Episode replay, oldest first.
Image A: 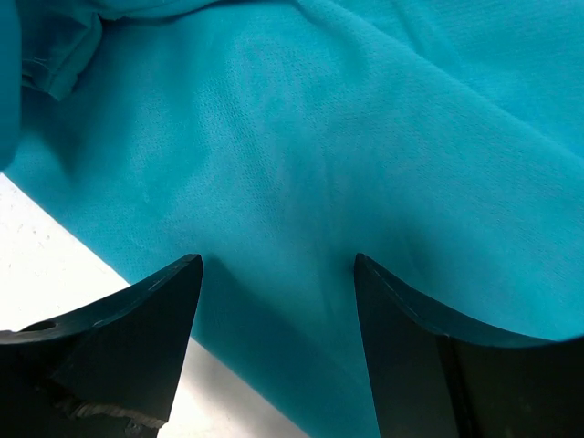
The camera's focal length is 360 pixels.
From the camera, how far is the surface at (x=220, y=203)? 15.2 cm.
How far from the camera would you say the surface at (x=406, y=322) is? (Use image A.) 8.5 cm.
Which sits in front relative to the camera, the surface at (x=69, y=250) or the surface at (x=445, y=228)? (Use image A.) The surface at (x=445, y=228).
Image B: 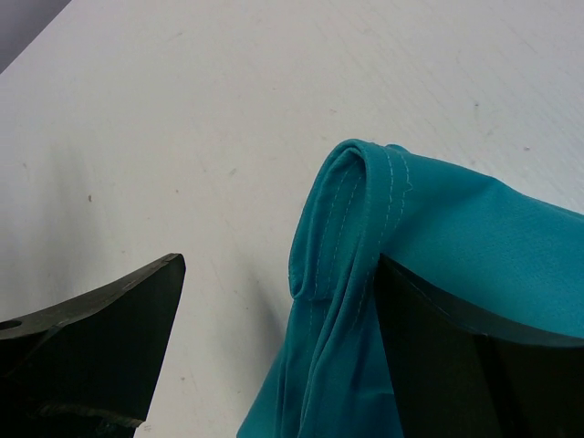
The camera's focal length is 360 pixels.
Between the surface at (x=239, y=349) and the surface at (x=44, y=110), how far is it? 34.5 cm.
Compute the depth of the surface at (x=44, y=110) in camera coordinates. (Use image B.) 38.2 cm.
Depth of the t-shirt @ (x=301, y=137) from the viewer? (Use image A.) 14.3 cm.
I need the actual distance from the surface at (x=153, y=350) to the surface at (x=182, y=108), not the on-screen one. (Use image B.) 23.2 cm.
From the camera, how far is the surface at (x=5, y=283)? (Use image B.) 34.9 cm.
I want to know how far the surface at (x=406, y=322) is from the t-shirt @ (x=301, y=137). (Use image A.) 8.5 cm.
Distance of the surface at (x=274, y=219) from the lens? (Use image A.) 14.9 cm.
